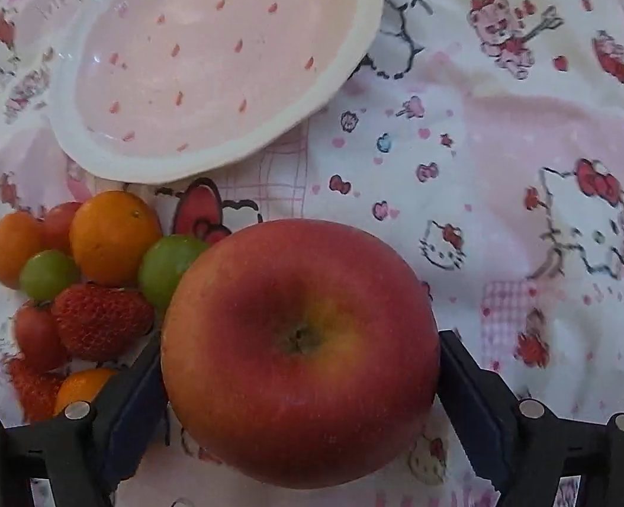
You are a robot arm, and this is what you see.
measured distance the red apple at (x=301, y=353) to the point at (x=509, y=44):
17.2 cm
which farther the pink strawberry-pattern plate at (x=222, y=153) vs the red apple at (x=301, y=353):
the pink strawberry-pattern plate
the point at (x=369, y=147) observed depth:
14.7 cm
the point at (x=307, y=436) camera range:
6.7 cm
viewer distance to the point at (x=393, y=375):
7.2 cm
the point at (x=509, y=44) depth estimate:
13.9 cm
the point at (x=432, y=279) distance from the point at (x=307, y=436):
8.3 cm
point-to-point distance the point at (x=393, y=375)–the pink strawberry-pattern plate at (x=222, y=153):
11.3 cm
